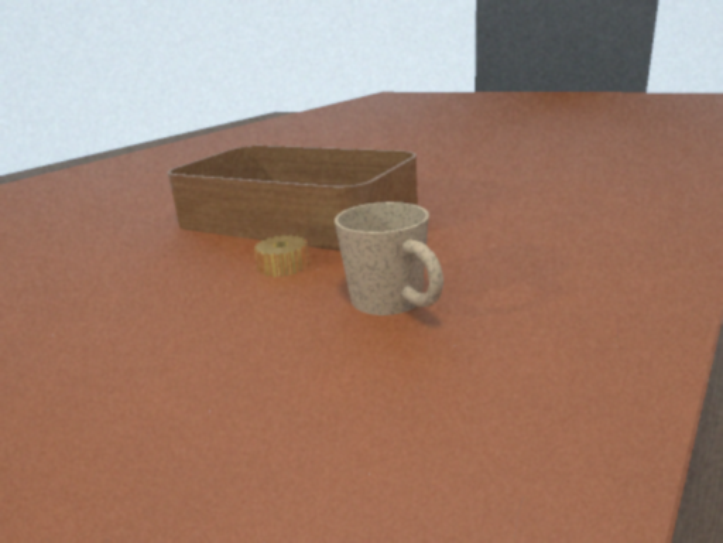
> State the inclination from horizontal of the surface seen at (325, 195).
~90 deg
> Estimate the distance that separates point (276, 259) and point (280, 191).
~92 mm
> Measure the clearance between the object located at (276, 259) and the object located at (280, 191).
~26 mm
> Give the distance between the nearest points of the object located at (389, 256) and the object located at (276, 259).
~69 mm
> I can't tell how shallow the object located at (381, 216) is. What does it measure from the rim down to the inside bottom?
~63 mm
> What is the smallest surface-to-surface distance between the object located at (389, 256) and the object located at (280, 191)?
~76 mm
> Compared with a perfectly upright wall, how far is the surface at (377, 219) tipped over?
~5 deg
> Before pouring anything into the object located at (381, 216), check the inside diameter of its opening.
~68 mm
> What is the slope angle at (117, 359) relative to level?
~0 deg
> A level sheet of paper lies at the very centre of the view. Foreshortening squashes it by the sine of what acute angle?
~24 deg
